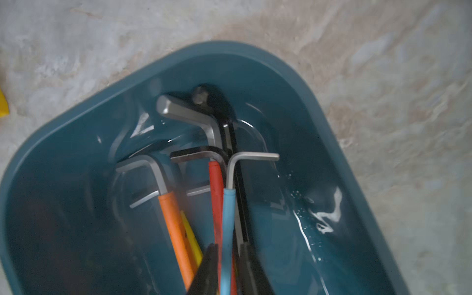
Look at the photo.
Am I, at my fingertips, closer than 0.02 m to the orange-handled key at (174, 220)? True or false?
false
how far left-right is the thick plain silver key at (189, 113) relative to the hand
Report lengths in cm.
left: 2.4 cm
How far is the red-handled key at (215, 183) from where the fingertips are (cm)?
4.1 cm
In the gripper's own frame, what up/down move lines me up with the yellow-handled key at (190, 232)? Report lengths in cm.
down: 2.7 cm
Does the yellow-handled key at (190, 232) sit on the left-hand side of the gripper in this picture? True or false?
true
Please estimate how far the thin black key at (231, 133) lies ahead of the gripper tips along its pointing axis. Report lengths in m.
0.060 m
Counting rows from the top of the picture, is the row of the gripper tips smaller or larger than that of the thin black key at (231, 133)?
larger
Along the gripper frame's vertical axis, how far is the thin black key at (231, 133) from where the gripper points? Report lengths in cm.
up: 4.4 cm
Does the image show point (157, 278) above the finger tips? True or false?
false
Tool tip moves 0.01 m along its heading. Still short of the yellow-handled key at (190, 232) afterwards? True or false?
true
